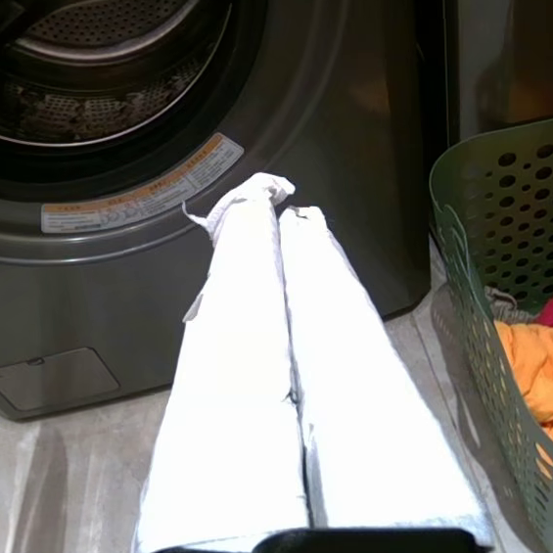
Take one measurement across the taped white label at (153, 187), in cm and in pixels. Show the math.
True size ≈ 23.8 cm
Opposite edges: (44, 232), (243, 151)
Size in pixels = √((243 - 44)² + (232 - 151)²) = 215 px
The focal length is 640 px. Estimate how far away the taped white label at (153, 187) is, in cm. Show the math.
Distance = focal length × true size / size in pixels = 640 × 23.8 / 215 = 70.8 cm
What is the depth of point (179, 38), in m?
1.03
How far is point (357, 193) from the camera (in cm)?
71.6
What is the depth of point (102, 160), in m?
0.72
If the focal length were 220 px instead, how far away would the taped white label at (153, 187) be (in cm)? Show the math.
Distance = focal length × true size / size in pixels = 220 × 23.8 / 215 = 24.4 cm
